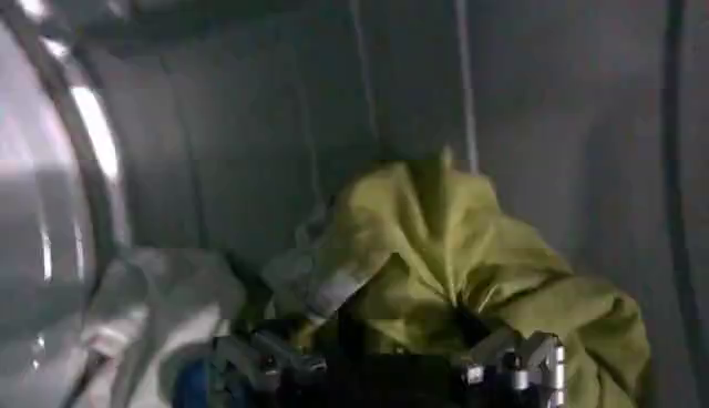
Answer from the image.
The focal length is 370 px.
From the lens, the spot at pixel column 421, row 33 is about 10 inches away.
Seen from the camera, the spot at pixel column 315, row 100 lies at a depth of 11 inches.
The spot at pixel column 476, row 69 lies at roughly 10 inches from the camera.
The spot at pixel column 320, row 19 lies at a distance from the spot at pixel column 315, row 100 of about 2 inches.
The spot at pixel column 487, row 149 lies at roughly 10 inches from the camera.
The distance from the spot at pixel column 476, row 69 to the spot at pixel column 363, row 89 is 3 inches.
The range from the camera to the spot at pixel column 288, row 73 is 11 inches.
